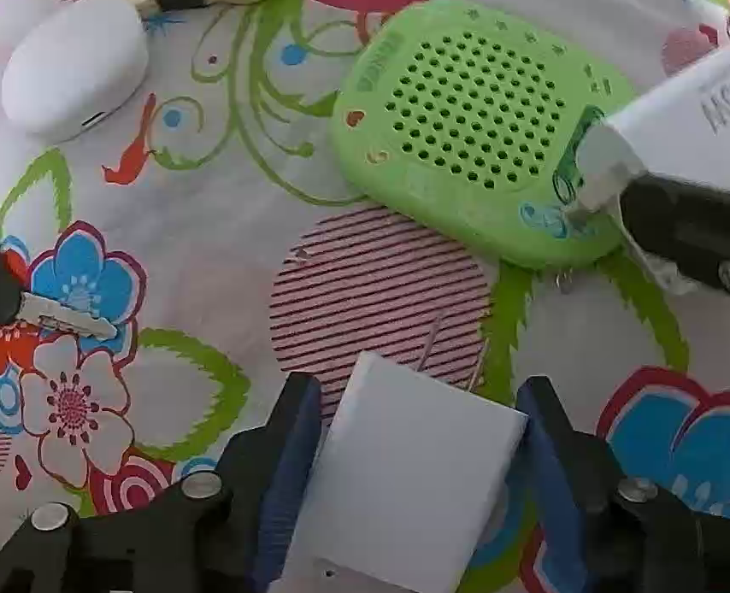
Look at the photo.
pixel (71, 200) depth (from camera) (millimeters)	144
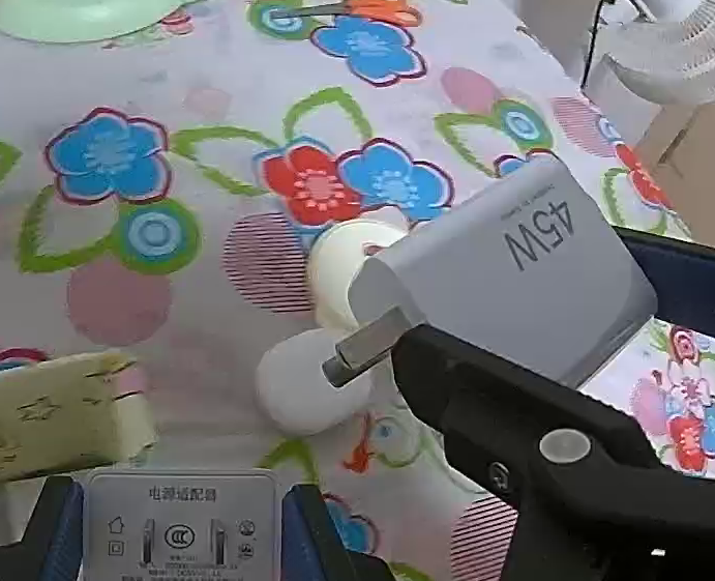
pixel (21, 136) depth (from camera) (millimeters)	346
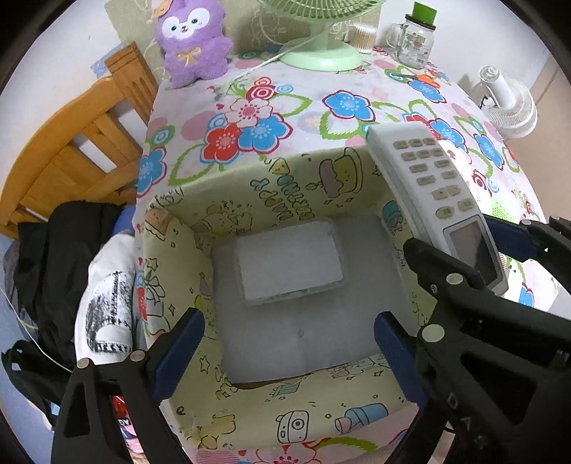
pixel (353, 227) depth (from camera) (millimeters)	202
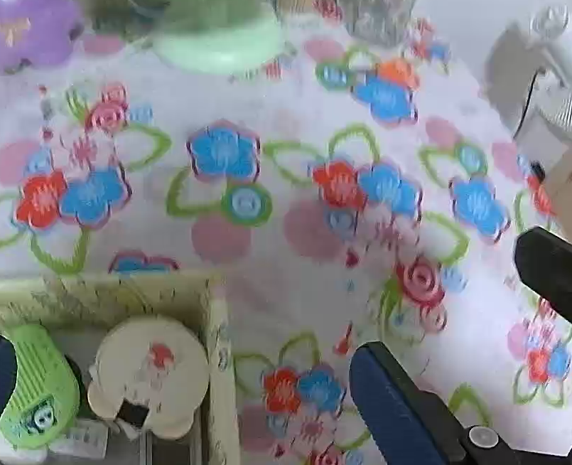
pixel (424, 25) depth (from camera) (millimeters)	628
